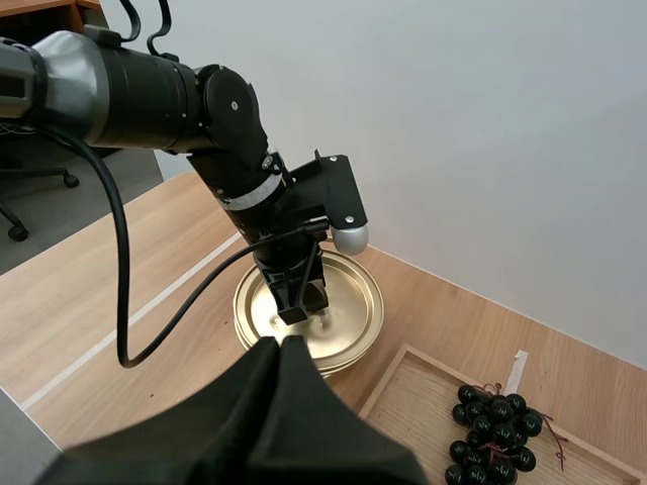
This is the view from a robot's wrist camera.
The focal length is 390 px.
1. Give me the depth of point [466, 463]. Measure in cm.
approx. 36.4 centimeters
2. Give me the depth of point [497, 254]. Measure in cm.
approx. 50.4 centimeters
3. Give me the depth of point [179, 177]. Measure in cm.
approx. 76.4 centimeters
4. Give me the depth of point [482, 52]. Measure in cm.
approx. 37.5 centimeters
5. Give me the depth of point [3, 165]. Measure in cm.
approx. 192.2 centimeters
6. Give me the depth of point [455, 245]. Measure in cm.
approx. 53.4 centimeters
